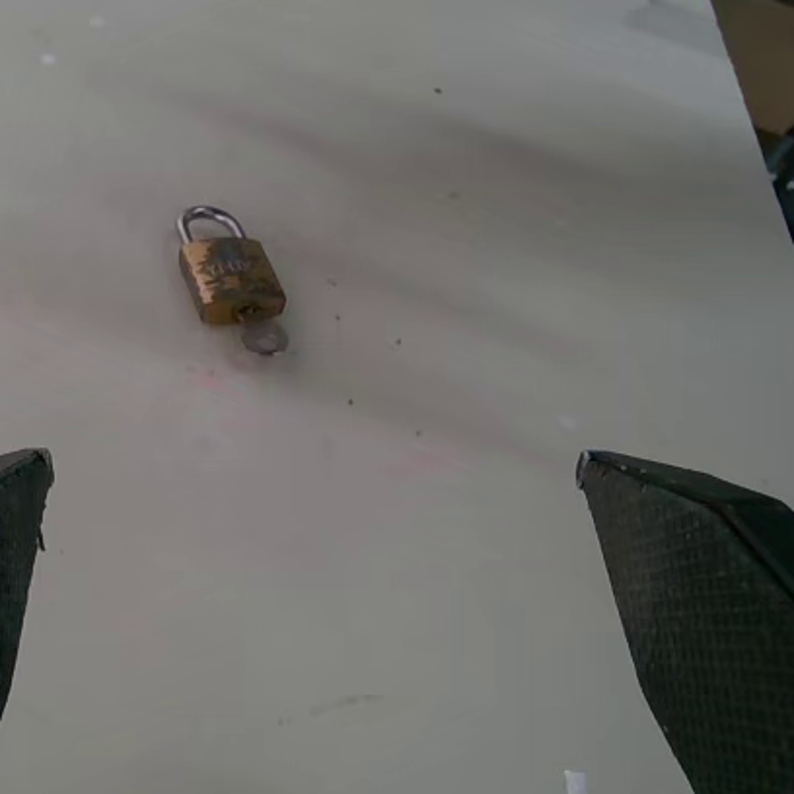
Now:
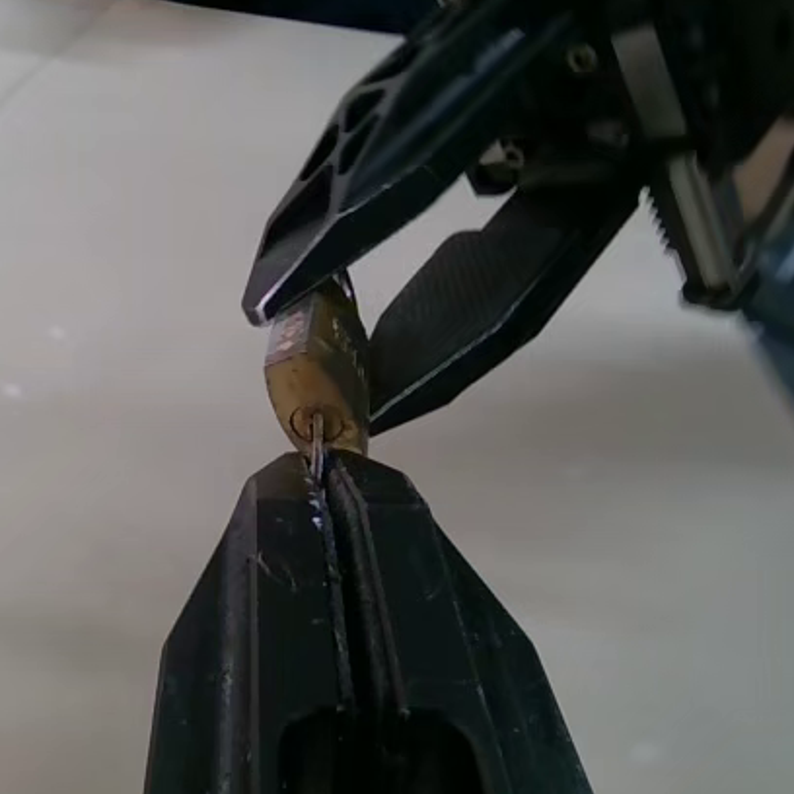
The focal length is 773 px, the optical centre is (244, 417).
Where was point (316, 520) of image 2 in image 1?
on the gripper
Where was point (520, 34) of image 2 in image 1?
out of view
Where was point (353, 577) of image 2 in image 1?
on the gripper
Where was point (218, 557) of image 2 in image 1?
on the gripper
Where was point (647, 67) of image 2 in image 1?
out of view
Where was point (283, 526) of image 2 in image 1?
on the gripper
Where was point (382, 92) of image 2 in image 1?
out of view
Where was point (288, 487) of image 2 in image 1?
on the gripper
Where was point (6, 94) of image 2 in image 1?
out of view
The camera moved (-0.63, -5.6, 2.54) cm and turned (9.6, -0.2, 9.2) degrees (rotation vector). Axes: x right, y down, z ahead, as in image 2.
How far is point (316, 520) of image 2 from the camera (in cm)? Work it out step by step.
Match in image 1: it moves with the camera, so can't triangulate
Depth ≈ 7.7 cm
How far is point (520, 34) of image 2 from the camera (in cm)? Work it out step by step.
Match in image 1: out of view, so can't triangulate
Depth ≈ 11.7 cm
